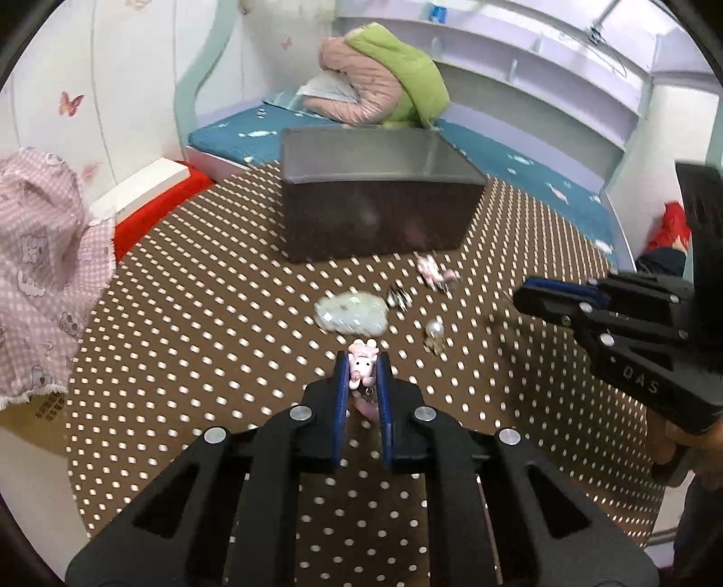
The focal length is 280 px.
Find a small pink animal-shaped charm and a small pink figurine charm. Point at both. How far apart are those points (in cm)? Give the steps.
Small pink animal-shaped charm: at (362, 355), depth ≈ 12.8 cm
Small pink figurine charm: at (440, 282), depth ≈ 19.3 cm
Offset in the image plane ≈ 6.7 cm
Depth offset = 19.3 - 12.8 = 6.5 cm
Total distance = sqrt(offset in the image plane^2 + depth offset^2) = sqrt(6.7^2 + 6.5^2) = 9.3 cm
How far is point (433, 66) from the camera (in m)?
1.018
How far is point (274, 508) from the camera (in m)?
0.043
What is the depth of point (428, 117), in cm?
113.9
